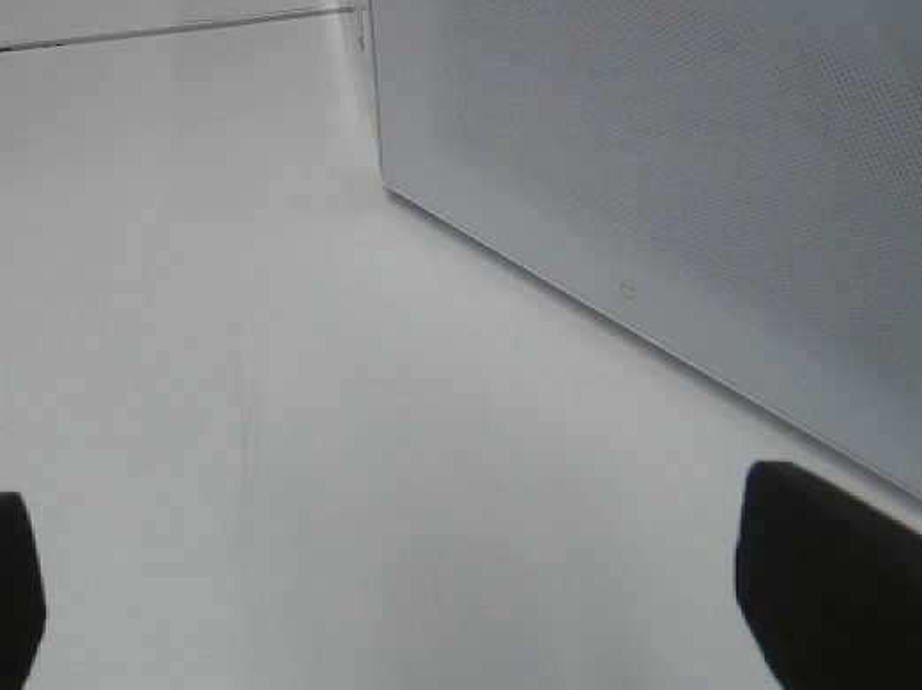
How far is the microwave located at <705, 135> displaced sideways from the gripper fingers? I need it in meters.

right 0.124 m

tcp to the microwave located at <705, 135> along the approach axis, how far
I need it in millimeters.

240 mm

